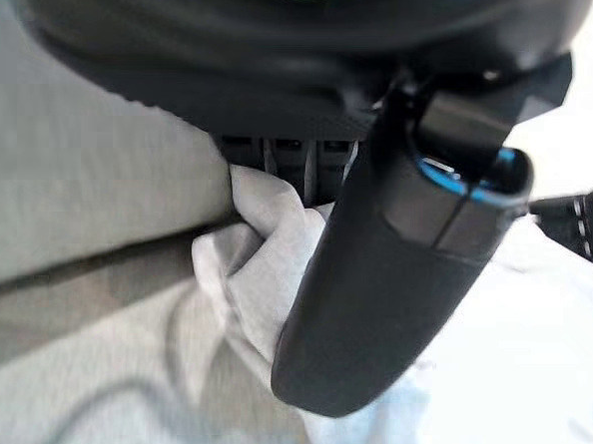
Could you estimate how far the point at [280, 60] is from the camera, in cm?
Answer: Looks like 5.1 centimeters.
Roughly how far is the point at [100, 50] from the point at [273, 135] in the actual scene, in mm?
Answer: 36 millimeters or so.
